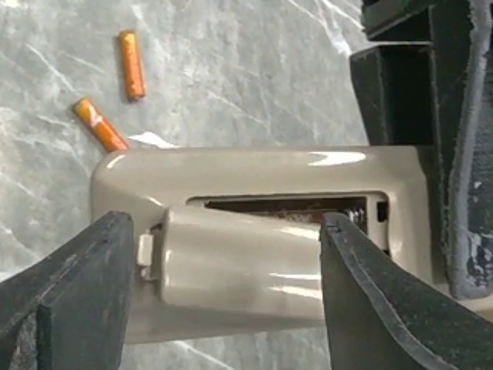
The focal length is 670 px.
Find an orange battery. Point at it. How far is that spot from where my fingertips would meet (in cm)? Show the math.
Where the fingertips would meet: pixel (222, 228), depth ≈ 14.9 cm
Orange battery: pixel (134, 82), depth ≈ 41.2 cm
Ahead = object depth - fingertip depth = 41.2 - 14.9 = 26.3 cm
Right of the fingertips ≈ -6.5 cm
Down from the fingertips ≈ -5.7 cm
Straight-line distance = √(ahead² + right² + down²) = √(26.3² + (-6.5)² + (-5.7)²) = 27.7 cm
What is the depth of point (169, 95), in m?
0.432
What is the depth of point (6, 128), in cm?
37.2
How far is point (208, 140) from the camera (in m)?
0.440
